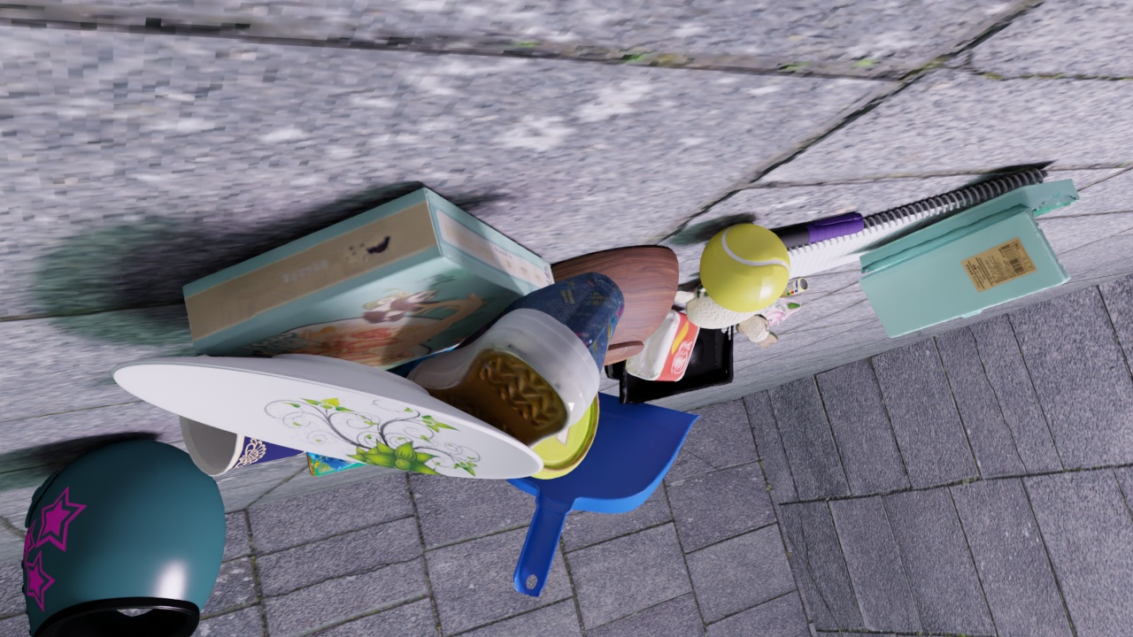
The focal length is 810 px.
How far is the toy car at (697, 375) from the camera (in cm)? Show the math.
Edge pixels: (607, 377), (733, 349)
True size: about 15.5 cm
Size in the image = sqrt((733 - 607)^2 + (377 - 349)^2) = 129 px
Depth = focal length * true size / size in the image = 810 * 15.5 / 129 = 97.3 cm
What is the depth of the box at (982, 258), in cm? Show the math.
Edge pixels: (862, 273), (1078, 198)
True size: about 20.1 cm
Size in the image = sqrt((1078 - 862)^2 + (273 - 198)^2) = 229 px
Depth = focal length * true size / size in the image = 810 * 20.1 / 229 = 71.1 cm
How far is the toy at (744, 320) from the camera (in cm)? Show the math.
Edge pixels: (675, 297), (776, 342)
True size: about 10.6 cm
Size in the image = sqrt((776 - 675)^2 + (342 - 297)^2) = 111 px
Depth = focal length * true size / size in the image = 810 * 10.6 / 111 = 77.4 cm
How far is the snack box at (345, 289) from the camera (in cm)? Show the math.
Edge pixels: (197, 353), (497, 231)
True size: about 19.2 cm
Size in the image = sqrt((497 - 197)^2 + (353 - 231)^2) = 324 px
Depth = focal length * true size / size in the image = 810 * 19.2 / 324 = 48.0 cm
